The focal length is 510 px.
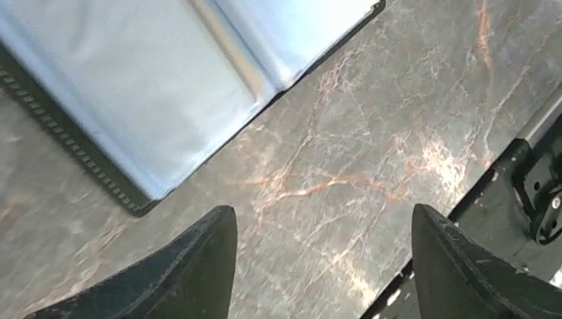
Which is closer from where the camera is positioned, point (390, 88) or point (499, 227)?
point (390, 88)

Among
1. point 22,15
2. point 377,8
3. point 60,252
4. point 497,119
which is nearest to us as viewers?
point 22,15

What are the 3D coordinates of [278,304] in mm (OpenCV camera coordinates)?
(-1, 74, 262)

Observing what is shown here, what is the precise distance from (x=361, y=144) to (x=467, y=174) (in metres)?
0.086

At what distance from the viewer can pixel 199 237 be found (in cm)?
11.8

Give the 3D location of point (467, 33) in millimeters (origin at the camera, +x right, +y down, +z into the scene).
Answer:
(109, -73, 286)

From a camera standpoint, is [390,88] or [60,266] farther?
[390,88]

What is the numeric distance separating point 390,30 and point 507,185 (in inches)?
5.62

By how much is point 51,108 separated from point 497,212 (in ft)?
0.888

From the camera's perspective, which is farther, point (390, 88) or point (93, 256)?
point (390, 88)

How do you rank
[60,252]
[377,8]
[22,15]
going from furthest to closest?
1. [377,8]
2. [60,252]
3. [22,15]

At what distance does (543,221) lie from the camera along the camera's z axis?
33.7cm

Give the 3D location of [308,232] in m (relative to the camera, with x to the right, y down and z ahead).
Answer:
(0.015, 0.038, 0.262)

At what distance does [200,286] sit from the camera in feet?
0.355

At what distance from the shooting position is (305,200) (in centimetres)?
25.8

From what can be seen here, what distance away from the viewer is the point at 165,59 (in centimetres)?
20.3

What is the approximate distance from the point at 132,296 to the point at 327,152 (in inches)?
7.09

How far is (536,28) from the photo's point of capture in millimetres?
313

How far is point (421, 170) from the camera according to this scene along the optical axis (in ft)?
0.952

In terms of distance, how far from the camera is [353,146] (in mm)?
265

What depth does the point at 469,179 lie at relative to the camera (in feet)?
1.019

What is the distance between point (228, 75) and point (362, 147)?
0.088m

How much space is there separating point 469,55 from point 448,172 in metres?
0.071
